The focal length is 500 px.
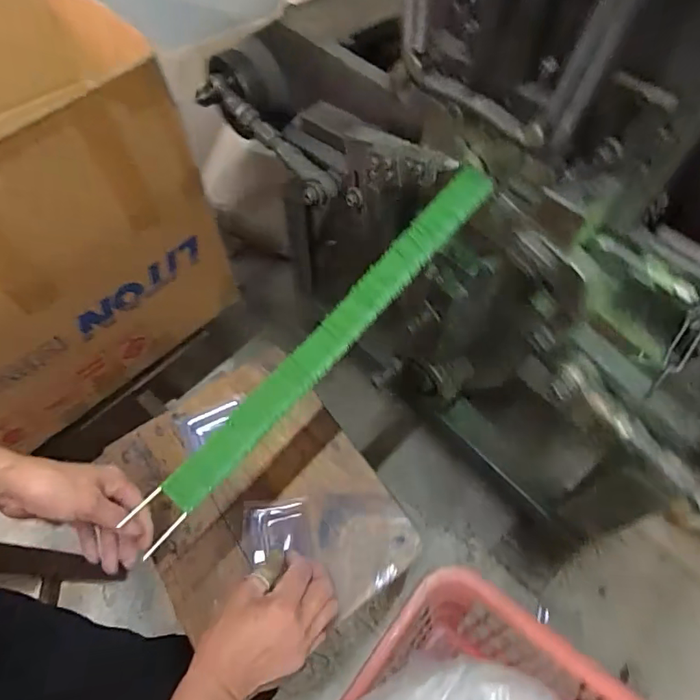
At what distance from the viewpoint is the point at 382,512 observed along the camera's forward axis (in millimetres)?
546

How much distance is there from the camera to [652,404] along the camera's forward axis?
19.01 inches

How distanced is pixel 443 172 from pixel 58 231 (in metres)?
0.466

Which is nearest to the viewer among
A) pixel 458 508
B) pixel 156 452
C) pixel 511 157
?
pixel 511 157

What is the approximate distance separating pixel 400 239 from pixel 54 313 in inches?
19.46

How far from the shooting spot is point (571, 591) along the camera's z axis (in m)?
0.946

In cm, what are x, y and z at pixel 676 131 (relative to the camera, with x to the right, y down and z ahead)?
(24.9, -16.7, 37.9)

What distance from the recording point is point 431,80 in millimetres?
425

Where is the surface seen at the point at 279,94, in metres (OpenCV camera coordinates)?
(-0.106, -0.386, 0.748)

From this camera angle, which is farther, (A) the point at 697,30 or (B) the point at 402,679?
(B) the point at 402,679

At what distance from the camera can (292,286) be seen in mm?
1334

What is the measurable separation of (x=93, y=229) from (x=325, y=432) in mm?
399

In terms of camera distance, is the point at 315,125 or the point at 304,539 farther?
the point at 315,125

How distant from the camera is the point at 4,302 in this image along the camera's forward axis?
0.606 meters

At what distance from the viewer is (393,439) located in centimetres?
109.0

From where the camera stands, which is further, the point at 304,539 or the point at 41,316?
the point at 41,316

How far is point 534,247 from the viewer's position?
458mm

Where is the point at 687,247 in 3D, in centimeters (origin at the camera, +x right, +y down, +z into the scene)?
(28.4, -8.7, 41.7)

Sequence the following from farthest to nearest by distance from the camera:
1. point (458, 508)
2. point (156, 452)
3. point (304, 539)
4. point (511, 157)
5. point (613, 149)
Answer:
point (458, 508) → point (156, 452) → point (304, 539) → point (511, 157) → point (613, 149)

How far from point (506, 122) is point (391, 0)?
41.5cm

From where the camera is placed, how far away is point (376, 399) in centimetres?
111.1

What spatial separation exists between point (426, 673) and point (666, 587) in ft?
2.205

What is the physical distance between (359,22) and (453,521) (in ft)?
2.910
